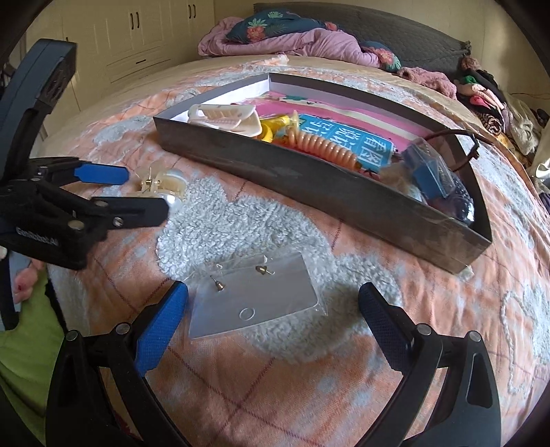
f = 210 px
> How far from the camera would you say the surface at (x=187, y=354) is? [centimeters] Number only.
8.5
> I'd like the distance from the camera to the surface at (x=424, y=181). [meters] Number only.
0.114
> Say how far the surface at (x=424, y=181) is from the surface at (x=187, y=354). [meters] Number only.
0.175
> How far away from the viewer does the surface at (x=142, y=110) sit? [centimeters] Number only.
32.4
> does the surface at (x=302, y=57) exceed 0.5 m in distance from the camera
Yes.
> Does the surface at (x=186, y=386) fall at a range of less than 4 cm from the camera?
No.
